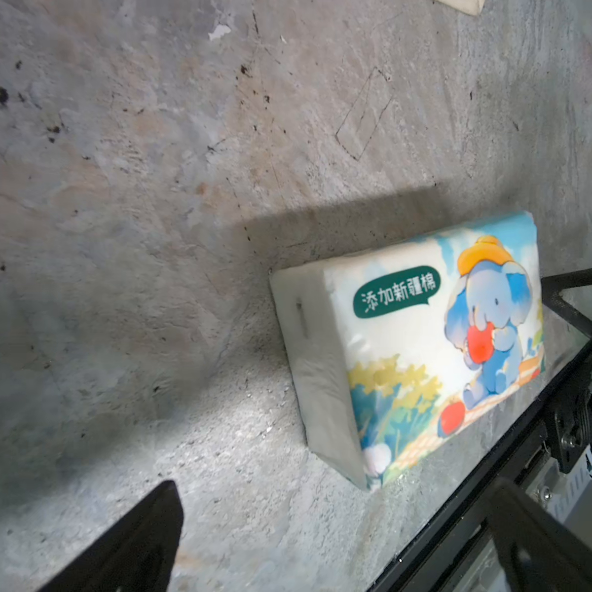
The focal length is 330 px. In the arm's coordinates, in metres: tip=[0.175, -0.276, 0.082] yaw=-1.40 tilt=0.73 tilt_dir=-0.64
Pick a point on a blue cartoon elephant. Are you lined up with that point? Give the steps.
Blue cartoon elephant: pixel (491, 299)
Where the gripper would land if it went straight down: (249, 415)
Offset right in the picture: about 0.108 m
Offset up in the picture: about 0.052 m
Picture right, in the arm's axes = (cos(yaw), sin(yaw)) = (cos(-1.40), sin(-1.40)) = (0.170, -0.985)
Picture up, in the arm's axes = (-sin(yaw), cos(yaw)) = (0.985, 0.170)
Move = offset right * picture right + offset up * picture up = 0.108 * (0.170, -0.985) + 0.052 * (0.985, 0.170) = (0.070, -0.098) m
Goal = tip + move = (0.175, -0.276) + (0.070, -0.098) = (0.245, -0.374) m
Distance to move = sqrt(0.070^2 + (-0.098)^2) = 0.120 m
Lined up (within 0.02 m)? 0.120 >= 0.02, so no
